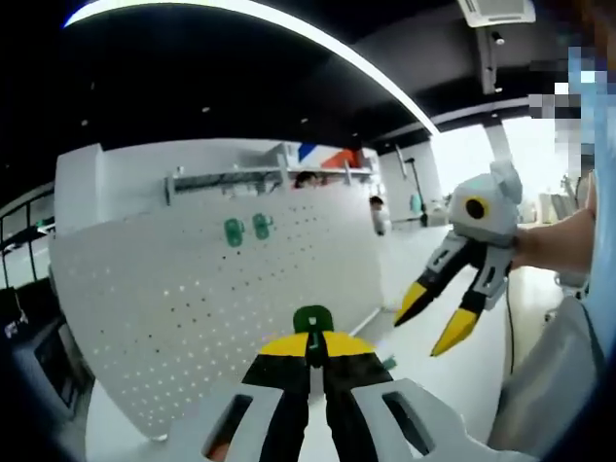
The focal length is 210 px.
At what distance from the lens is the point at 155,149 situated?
204.4 centimetres

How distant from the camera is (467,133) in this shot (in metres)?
3.539

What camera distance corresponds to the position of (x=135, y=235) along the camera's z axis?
21.0 cm

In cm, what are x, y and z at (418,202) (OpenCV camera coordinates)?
(118.0, -30.7, 197.1)

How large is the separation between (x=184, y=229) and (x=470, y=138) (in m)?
5.749

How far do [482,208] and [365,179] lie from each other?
4.586 m

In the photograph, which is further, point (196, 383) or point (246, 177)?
point (246, 177)

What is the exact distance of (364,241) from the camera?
0.540 meters

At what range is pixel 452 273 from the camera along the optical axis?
0.177 m

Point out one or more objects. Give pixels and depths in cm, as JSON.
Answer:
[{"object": "white pegboard", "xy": [221, 309], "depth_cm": 28.3}, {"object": "green hook", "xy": [312, 320], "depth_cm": 12.2}]

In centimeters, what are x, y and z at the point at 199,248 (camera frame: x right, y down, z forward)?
(-15.8, 2.5, 27.4)

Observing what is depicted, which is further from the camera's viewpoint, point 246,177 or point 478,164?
point 478,164

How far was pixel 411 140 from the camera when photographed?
4.603 meters

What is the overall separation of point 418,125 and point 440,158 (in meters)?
0.967

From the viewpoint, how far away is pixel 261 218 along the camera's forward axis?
0.347m

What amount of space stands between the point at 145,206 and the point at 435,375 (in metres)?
2.896

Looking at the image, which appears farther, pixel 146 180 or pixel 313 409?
pixel 146 180

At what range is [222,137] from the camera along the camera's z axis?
2.674 meters
